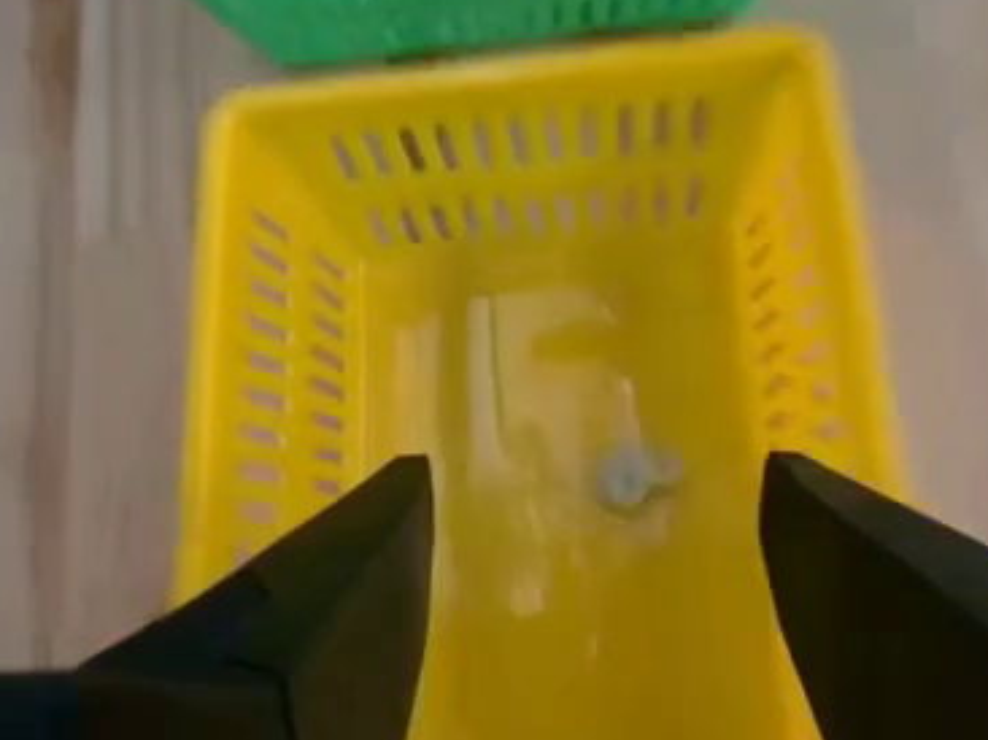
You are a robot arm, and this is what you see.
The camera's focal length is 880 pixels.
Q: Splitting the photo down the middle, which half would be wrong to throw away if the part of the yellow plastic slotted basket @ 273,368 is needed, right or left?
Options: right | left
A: left
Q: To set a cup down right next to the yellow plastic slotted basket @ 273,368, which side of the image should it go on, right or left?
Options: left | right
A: left
